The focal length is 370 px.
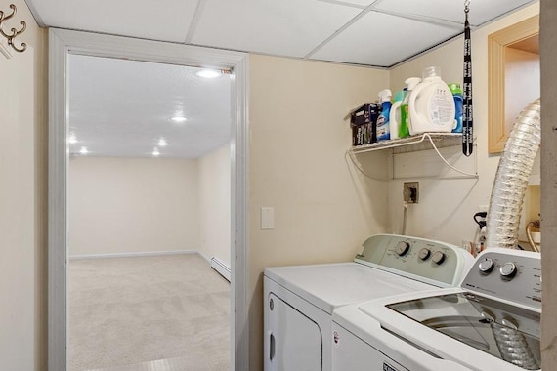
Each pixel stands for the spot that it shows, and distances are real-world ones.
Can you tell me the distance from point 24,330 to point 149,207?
7.14m

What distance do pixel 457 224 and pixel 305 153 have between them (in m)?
0.86

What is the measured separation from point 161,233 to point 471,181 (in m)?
7.64

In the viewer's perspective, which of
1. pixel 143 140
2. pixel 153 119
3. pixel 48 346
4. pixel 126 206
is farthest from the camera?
pixel 126 206

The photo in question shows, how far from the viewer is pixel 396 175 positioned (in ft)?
7.24

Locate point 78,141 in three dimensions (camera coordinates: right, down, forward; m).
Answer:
(-2.98, -0.66, 5.48)

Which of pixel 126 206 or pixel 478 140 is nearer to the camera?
pixel 478 140

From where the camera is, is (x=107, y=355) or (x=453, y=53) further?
(x=107, y=355)

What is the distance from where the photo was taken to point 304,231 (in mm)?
2086

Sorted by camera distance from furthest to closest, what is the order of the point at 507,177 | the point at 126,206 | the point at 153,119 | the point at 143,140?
1. the point at 126,206
2. the point at 143,140
3. the point at 153,119
4. the point at 507,177

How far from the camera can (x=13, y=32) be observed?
3.82 ft

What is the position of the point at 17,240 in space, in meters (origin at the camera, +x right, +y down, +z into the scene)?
(-0.94, 0.20, 1.32)

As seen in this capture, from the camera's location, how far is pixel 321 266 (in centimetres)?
202

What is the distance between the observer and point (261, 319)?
1.99m

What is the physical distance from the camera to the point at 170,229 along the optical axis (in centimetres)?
844

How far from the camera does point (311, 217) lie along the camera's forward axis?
82.8 inches

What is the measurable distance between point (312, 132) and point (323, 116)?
0.39ft

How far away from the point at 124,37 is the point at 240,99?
0.62m

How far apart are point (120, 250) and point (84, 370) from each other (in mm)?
5805

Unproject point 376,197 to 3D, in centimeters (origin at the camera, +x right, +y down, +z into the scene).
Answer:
(60, 7, 224)

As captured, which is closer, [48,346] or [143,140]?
[48,346]

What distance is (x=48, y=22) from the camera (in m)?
1.61

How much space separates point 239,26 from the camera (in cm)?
166
